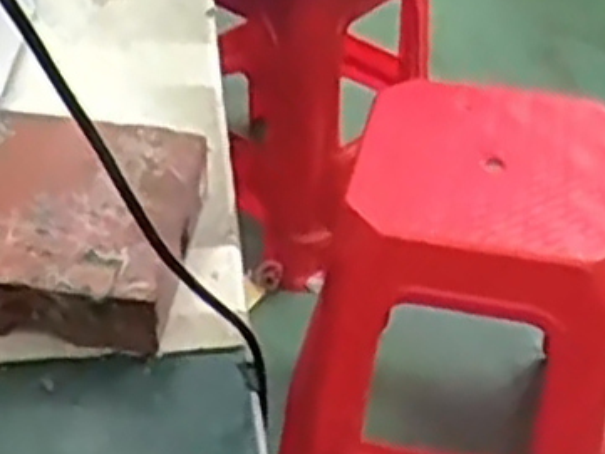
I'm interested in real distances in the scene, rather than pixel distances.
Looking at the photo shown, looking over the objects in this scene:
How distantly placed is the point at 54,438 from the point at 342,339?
686 millimetres

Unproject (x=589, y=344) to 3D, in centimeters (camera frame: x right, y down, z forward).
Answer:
(28.9, 11.8, 113.5)

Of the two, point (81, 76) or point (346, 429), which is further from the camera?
point (346, 429)

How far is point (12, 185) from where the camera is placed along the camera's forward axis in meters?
0.627

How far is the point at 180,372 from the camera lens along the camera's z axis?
1.880 ft

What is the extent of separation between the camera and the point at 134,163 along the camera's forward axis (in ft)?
2.076

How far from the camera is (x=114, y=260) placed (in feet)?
1.893

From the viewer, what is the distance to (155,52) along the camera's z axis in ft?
2.643

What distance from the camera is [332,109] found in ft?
5.272

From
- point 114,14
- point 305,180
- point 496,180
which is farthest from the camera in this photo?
point 305,180

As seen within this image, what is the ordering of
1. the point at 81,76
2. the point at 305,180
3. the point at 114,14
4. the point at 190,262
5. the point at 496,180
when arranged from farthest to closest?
1. the point at 305,180
2. the point at 496,180
3. the point at 114,14
4. the point at 81,76
5. the point at 190,262

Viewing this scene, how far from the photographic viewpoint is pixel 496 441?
1666 mm

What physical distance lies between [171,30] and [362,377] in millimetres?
519

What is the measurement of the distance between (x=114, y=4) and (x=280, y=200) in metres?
0.814

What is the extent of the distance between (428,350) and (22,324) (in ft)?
3.449

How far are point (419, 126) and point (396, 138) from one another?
0.050 m

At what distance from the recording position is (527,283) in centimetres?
107.7

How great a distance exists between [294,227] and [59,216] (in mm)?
1079

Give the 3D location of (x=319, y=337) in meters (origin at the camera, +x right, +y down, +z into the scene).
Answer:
(0.018, 0.120, 1.225)

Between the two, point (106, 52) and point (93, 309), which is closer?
point (93, 309)

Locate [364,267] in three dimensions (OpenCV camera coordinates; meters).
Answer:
(0.062, 0.040, 1.139)

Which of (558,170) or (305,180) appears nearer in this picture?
(558,170)

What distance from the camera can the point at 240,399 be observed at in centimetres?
55.3
